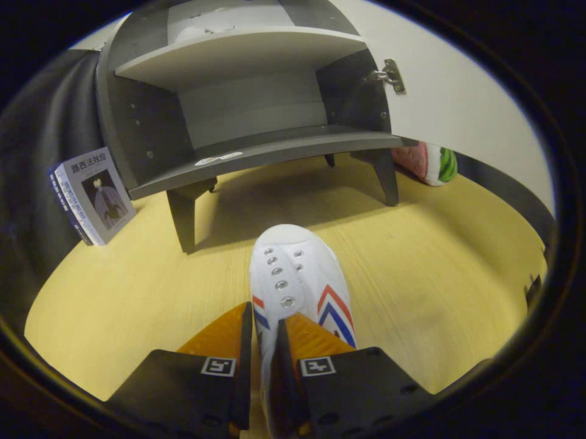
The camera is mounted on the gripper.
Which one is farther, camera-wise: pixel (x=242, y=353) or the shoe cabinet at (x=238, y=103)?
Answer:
The shoe cabinet at (x=238, y=103).
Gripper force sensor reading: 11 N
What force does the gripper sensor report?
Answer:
The gripper force sensor reports 11 N.
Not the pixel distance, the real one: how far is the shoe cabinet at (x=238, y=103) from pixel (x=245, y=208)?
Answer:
29.4 cm.
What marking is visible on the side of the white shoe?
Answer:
Red and blue angled stripes
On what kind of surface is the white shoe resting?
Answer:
The shoe is resting on a light, wood-coloured surface.
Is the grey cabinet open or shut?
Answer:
Open
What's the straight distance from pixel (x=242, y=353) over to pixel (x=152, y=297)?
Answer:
19.5 cm.
